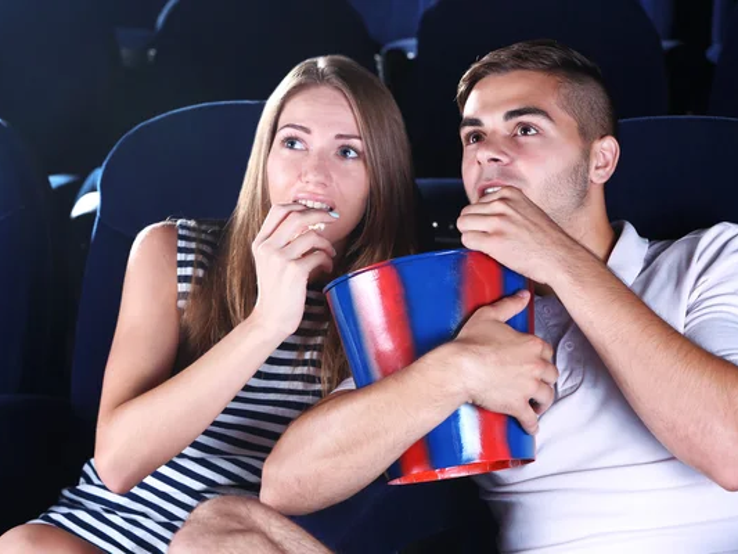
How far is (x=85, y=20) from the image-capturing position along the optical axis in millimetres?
2657

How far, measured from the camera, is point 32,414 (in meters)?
1.39

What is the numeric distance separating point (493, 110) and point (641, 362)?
419 mm

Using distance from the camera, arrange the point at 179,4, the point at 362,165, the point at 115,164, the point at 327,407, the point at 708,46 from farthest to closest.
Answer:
the point at 708,46 → the point at 179,4 → the point at 115,164 → the point at 362,165 → the point at 327,407

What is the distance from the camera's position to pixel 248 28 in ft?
7.93

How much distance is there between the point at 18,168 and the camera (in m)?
1.60

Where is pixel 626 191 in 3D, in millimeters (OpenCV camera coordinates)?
(370, -122, 1423)

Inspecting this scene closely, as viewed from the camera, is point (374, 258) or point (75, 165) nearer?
point (374, 258)

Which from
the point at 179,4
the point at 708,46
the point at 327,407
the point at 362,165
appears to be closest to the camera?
the point at 327,407

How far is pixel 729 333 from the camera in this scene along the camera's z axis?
1.08 meters

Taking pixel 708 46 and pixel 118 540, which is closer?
pixel 118 540

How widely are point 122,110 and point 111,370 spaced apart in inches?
73.7

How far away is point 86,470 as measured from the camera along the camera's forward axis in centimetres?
135

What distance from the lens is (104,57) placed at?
2679 millimetres

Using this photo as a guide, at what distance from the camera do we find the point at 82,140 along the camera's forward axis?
275cm

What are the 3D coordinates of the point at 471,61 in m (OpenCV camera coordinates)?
(0.22, -0.46, 2.13)

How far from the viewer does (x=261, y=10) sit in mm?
2418

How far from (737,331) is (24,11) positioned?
86.5 inches

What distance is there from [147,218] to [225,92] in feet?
3.13

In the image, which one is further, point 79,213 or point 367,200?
point 79,213

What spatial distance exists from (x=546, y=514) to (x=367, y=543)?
0.21 meters

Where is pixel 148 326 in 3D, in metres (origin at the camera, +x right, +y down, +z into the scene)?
(-0.29, 0.06, 1.29)

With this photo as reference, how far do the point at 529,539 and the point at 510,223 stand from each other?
39 centimetres
